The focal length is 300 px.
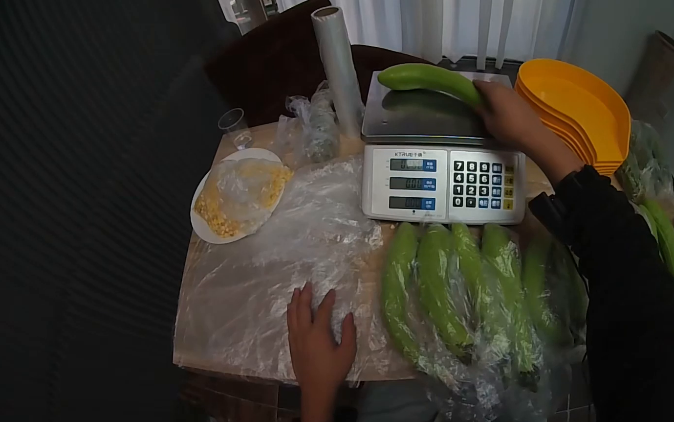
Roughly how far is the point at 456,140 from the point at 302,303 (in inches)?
14.63

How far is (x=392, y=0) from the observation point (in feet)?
5.05

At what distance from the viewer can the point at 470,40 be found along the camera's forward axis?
5.377ft

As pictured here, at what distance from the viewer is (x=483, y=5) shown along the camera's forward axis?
1.38m

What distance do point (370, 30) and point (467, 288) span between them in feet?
6.21

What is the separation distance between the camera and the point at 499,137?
38.7 centimetres

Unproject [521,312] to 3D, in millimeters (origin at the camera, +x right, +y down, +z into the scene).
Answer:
(259, 144, 352)

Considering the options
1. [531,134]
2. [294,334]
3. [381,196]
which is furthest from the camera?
[381,196]

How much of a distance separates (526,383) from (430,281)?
216 mm

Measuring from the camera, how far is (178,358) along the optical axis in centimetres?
48.5

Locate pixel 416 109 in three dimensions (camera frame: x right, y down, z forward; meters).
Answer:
(0.136, -0.184, 0.506)

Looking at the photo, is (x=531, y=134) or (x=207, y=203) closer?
(x=531, y=134)

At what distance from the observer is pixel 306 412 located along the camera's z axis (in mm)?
365

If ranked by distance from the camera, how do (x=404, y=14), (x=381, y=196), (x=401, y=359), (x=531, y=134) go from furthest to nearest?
(x=404, y=14) → (x=381, y=196) → (x=401, y=359) → (x=531, y=134)

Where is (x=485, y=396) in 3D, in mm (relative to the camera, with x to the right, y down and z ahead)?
(195, 256, 318)

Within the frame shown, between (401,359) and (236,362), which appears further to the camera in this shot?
(236,362)

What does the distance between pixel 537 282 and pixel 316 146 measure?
467 millimetres

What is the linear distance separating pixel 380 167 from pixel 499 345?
1.106 ft

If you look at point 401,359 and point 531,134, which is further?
point 401,359

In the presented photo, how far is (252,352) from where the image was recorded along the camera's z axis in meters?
0.46

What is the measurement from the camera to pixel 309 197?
58.8 centimetres

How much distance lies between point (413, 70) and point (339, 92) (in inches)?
5.99

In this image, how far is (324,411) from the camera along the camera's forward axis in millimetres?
365
